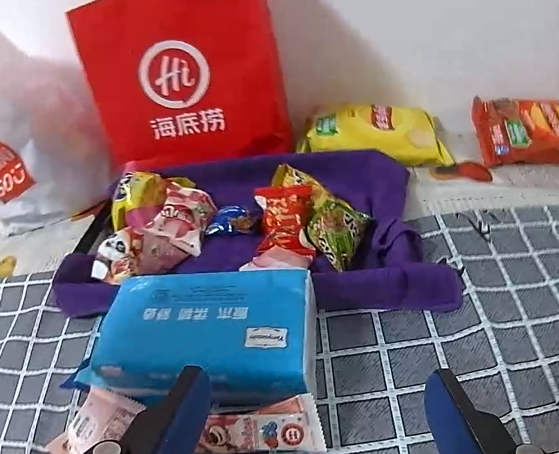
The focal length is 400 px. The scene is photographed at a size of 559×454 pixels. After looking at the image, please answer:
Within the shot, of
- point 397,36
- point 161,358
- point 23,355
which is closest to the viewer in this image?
point 161,358

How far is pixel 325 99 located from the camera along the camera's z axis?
542 mm

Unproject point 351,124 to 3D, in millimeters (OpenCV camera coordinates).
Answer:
(88, -130, 480)

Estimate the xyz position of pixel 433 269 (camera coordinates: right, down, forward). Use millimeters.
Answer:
(121, 32, 295)

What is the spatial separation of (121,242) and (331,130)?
277mm

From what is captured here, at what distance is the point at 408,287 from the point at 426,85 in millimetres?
353

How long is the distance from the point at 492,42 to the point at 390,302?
1.385 feet

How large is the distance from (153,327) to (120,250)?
118 millimetres

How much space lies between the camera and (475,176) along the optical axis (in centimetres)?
44.2

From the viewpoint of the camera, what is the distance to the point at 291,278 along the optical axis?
0.274 meters

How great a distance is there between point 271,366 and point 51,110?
436 millimetres

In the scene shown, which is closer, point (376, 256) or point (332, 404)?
point (332, 404)

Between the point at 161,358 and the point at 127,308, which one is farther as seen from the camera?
the point at 127,308

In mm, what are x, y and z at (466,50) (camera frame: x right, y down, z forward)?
(255, -258, 477)

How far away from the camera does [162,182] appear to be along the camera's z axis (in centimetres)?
41.9

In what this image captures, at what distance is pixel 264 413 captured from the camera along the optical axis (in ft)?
0.731

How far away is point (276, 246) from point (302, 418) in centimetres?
15.8

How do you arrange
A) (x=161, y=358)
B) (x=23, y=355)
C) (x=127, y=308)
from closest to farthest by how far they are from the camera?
(x=161, y=358) → (x=127, y=308) → (x=23, y=355)

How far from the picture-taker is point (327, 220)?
1.063 ft

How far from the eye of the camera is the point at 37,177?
45.3 cm

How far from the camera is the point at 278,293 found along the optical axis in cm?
26.3

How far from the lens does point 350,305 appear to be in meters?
0.309

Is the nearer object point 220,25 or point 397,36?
point 220,25
